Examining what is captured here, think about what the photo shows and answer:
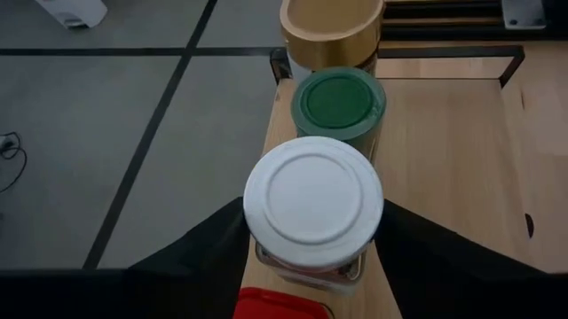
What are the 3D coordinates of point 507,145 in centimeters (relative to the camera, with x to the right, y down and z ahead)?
(17.0, -1.3, 21.9)

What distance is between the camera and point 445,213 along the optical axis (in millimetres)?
205

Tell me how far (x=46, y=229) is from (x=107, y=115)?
0.67 meters

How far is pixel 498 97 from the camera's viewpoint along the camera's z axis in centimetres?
23.8

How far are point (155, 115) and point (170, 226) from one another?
0.67 meters

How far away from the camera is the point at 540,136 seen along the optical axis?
14.37 inches

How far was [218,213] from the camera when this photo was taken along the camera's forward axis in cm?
8.8

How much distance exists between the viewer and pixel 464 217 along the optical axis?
0.660 ft

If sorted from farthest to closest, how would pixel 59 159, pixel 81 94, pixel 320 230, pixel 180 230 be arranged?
pixel 81 94 > pixel 59 159 > pixel 180 230 > pixel 320 230

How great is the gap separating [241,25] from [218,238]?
77.94 inches

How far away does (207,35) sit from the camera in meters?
1.84

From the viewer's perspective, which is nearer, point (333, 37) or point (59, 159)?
point (333, 37)

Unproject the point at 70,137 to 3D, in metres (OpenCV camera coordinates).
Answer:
(-1.231, -0.141, 1.625)

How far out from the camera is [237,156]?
4.523 feet

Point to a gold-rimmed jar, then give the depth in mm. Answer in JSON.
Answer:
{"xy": [331, 33], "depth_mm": 158}

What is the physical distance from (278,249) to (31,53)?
9.366 ft

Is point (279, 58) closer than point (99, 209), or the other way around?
point (279, 58)

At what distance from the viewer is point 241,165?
1.35 meters
